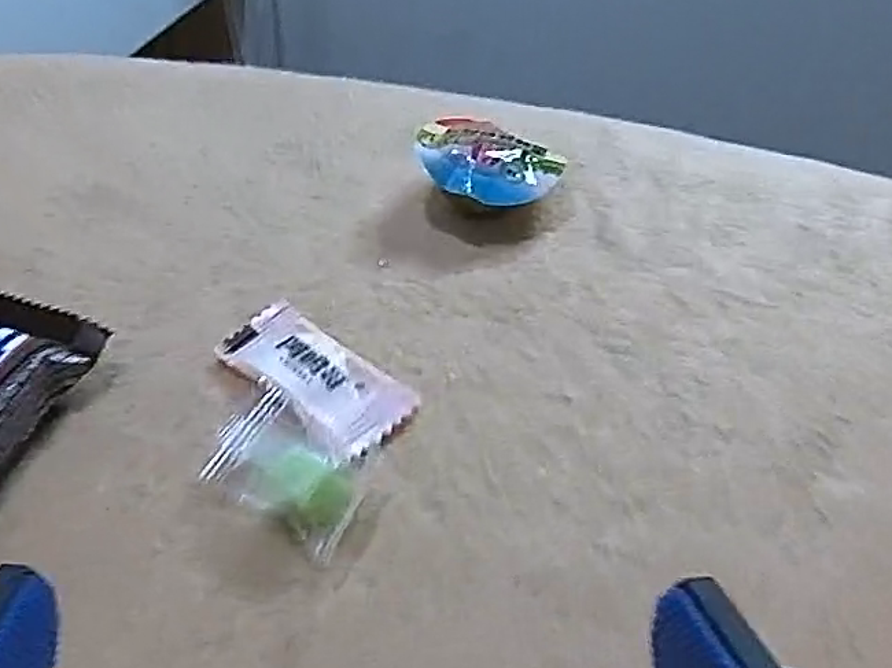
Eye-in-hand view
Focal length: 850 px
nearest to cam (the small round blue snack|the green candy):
The green candy
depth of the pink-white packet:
19.6 centimetres
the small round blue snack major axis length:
4.0 centimetres
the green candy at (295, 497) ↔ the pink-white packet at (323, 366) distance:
3.7 centimetres
